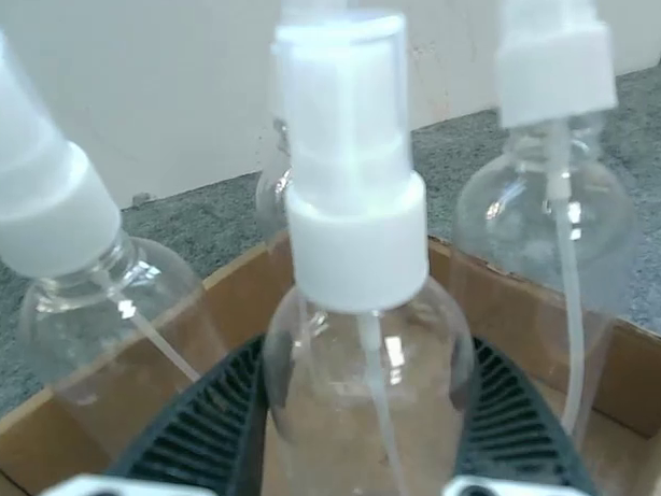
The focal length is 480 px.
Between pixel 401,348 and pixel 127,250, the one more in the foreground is pixel 401,348.
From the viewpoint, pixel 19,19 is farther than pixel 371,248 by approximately 6.8 inches.
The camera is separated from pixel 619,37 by 12.9 inches.
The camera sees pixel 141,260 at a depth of 4.3 inches.
